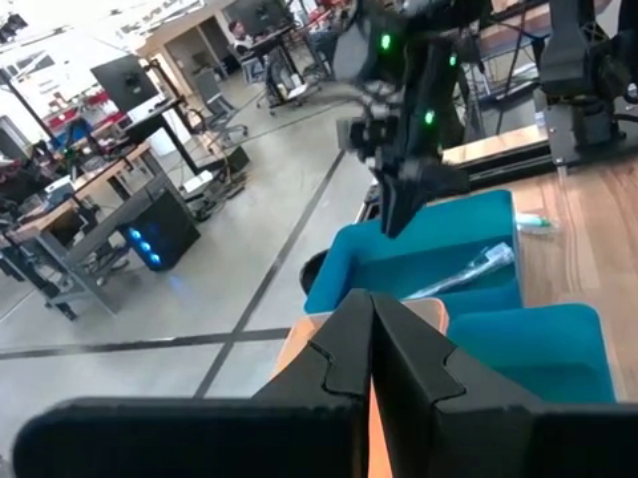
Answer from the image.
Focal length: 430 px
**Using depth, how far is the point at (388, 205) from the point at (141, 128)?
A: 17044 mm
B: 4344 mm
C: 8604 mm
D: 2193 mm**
B

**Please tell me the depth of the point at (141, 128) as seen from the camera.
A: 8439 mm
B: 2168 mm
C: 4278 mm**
C

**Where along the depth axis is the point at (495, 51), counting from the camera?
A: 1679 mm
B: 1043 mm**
A

